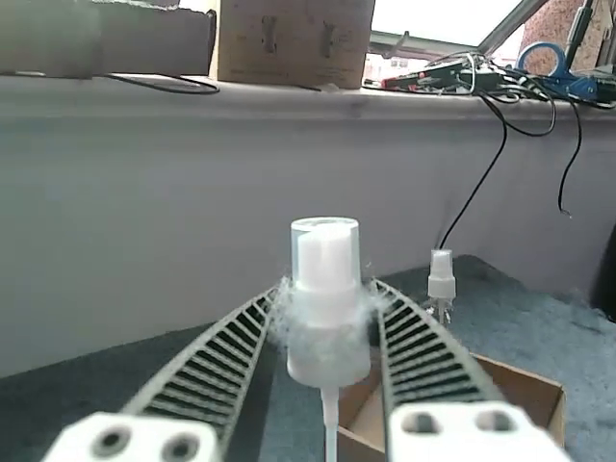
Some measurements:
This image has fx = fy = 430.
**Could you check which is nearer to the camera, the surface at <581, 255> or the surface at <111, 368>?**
The surface at <111, 368>

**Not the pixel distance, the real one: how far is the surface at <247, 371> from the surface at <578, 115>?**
0.941 m

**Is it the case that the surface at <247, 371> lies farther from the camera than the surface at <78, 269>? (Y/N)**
N

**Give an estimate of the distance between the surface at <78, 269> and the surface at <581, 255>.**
1.075 m

